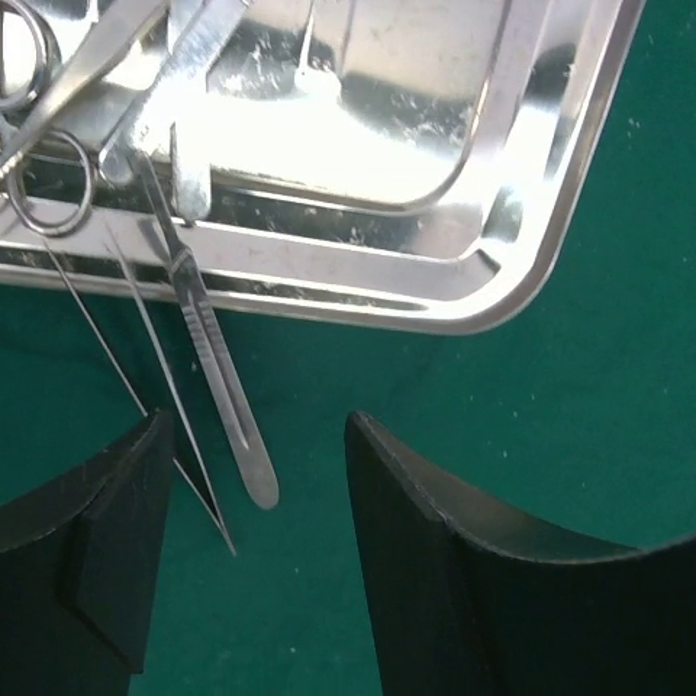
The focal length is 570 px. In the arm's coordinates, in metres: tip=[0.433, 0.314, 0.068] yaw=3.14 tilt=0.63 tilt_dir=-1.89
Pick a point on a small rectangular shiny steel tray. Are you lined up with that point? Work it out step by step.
Small rectangular shiny steel tray: pixel (399, 145)
Going straight down, the gripper lands at: (230, 373)
Error right in the image ≈ 0.055 m
Error up in the image ≈ 0.073 m
Image right, in the arm's axes = (cos(yaw), sin(yaw)) = (cos(3.14), sin(3.14)) = (-1.000, 0.002)
Image up, in the arm's axes = (-sin(yaw), cos(yaw)) = (-0.002, -1.000)
Move = error right * image right + error up * image up = 0.055 * (-1.000, 0.002) + 0.073 * (-0.002, -1.000) = (-0.055, -0.073) m
Goal = tip + move = (0.433, 0.314) + (-0.055, -0.073) = (0.378, 0.241) m
Distance to move = sqrt((-0.055)^2 + (-0.073)^2) = 0.091 m
Lined up (within 0.02 m)? 0.091 >= 0.02, so no
